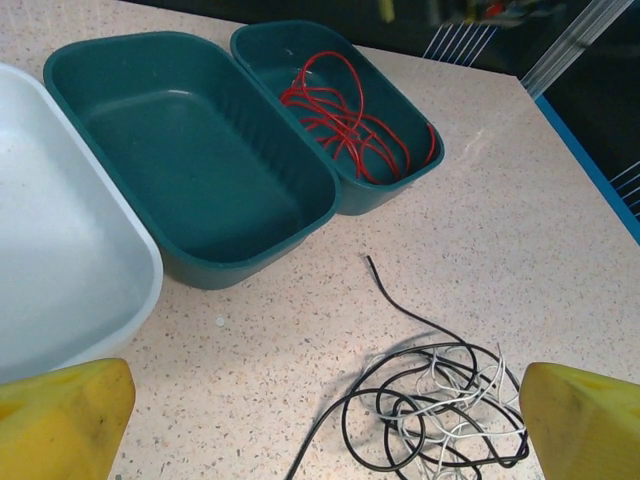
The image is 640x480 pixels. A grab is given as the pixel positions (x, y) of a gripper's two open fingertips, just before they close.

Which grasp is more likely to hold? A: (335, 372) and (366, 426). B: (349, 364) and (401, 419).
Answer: A

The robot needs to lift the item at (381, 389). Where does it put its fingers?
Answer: [[345, 380], [357, 415]]

